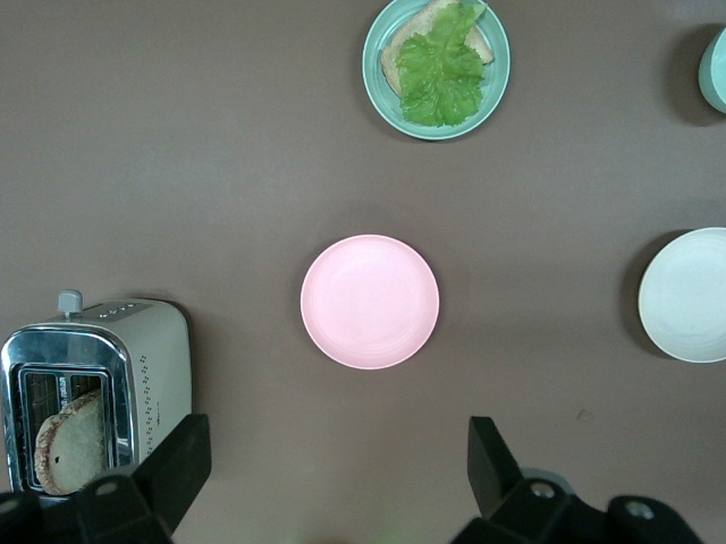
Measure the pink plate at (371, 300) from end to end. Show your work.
Real size ~ 20.2 cm
Edge pixels: (301, 302), (439, 302)
Size in the image = 439 - 301 = 138 px
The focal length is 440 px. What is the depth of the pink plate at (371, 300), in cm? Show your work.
Distance from the camera = focal length * real size / size in the image = 440 * 20.2 / 138 = 64.4 cm
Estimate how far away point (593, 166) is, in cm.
63.0
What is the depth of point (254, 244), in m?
0.651
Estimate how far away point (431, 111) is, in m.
0.604
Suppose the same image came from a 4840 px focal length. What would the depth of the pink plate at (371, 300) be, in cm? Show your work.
Distance from the camera = focal length * real size / size in the image = 4840 * 20.2 / 138 = 708.5 cm
